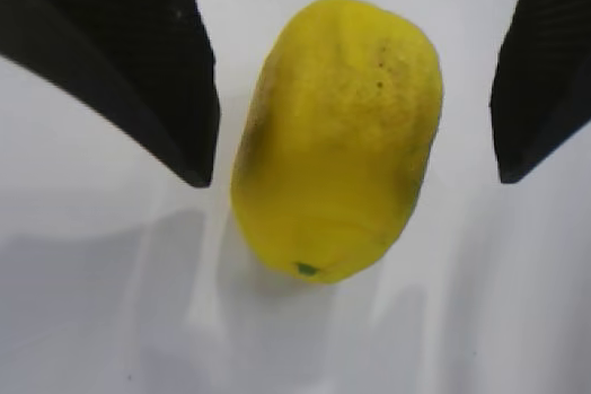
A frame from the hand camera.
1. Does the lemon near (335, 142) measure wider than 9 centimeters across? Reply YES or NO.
NO
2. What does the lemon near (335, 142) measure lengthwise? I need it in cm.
I'd guess 6.3 centimeters.
